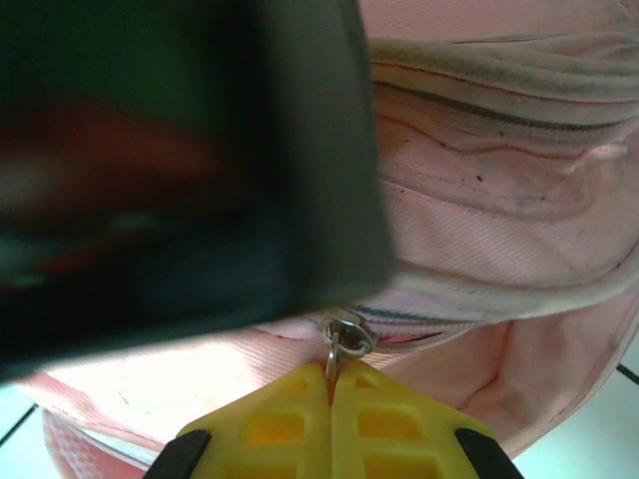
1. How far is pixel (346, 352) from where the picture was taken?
approximately 8.9 cm
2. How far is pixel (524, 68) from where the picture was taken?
approximately 9.1 cm
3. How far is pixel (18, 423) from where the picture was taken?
approximately 24.3 cm
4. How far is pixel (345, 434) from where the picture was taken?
approximately 6.2 cm
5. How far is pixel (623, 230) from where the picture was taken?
approximately 10.3 cm
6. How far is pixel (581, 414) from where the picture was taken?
approximately 19.5 cm
